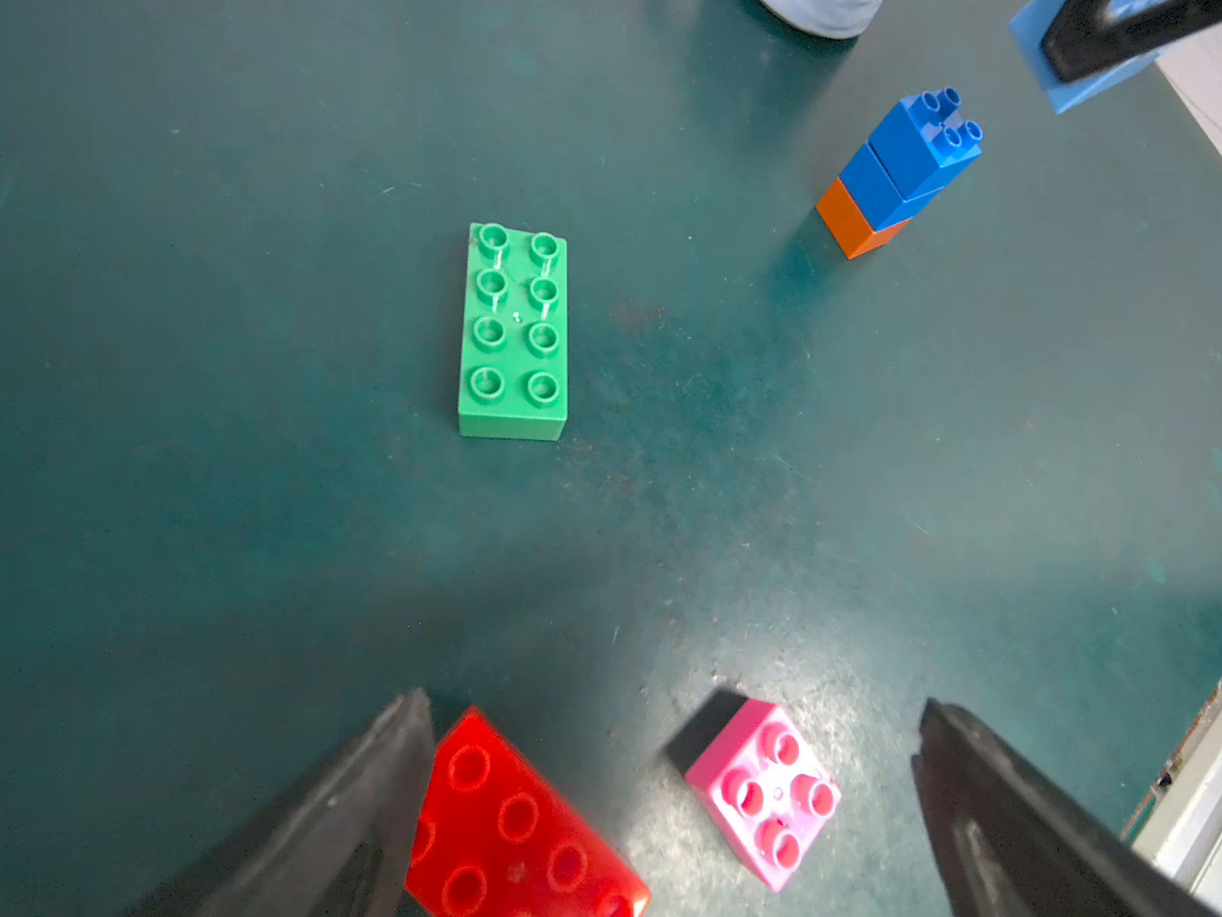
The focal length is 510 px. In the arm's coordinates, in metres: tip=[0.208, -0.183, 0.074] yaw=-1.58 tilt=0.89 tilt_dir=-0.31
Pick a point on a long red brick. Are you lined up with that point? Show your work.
Long red brick: pixel (505, 826)
Where the gripper would land if lowered vertically: (601, 707)
Gap right in the picture: about -0.026 m
Gap up in the picture: about -0.021 m
Picture right, in the arm's axes = (cos(yaw), sin(yaw)) = (cos(-1.58), sin(-1.58)) = (-0.009, -1.000)
Picture up, in the arm's axes = (-sin(yaw), cos(yaw)) = (1.000, -0.009)
Move = gap right * picture right + gap up * picture up = -0.026 * (-0.009, -1.000) + (-0.021) * (1.000, -0.009) = (-0.021, 0.026) m
Goal = tip + move = (0.208, -0.183) + (-0.021, 0.026) = (0.187, -0.157) m
Distance to move = sqrt((-0.021)^2 + 0.026^2) = 0.033 m
Lined up (within 0.02 m)? 0.033 >= 0.02, so no
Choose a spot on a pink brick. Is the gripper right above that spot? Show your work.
Pink brick: pixel (764, 791)
Where the gripper would land if lowered vertically: (601, 707)
Gap right in the picture: about 0.040 m
Gap up in the picture: about -0.019 m
Picture right, in the arm's axes = (cos(yaw), sin(yaw)) = (cos(-1.58), sin(-1.58)) = (-0.009, -1.000)
Picture up, in the arm's axes = (-sin(yaw), cos(yaw)) = (1.000, -0.009)
Move = gap right * picture right + gap up * picture up = 0.040 * (-0.009, -1.000) + (-0.019) * (1.000, -0.009) = (-0.019, -0.040) m
Goal = tip + move = (0.208, -0.183) + (-0.019, -0.040) = (0.189, -0.223) m
Distance to move = sqrt((-0.019)^2 + (-0.040)^2) = 0.044 m
Lined up (within 0.02 m)? 0.044 >= 0.02, so no
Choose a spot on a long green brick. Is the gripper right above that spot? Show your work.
Long green brick: pixel (512, 335)
Where the gripper would land if lowered vertically: (601, 707)
Gap right in the picture: about -0.038 m
Gap up in the picture: about 0.100 m
Picture right, in the arm's axes = (cos(yaw), sin(yaw)) = (cos(-1.58), sin(-1.58)) = (-0.009, -1.000)
Picture up, in the arm's axes = (-sin(yaw), cos(yaw)) = (1.000, -0.009)
Move = gap right * picture right + gap up * picture up = -0.038 * (-0.009, -1.000) + 0.100 * (1.000, -0.009) = (0.100, 0.037) m
Goal = tip + move = (0.208, -0.183) + (0.100, 0.037) = (0.308, -0.146) m
Distance to move = sqrt(0.100^2 + 0.037^2) = 0.107 m
Lined up (within 0.02 m)? 0.107 >= 0.02, so no
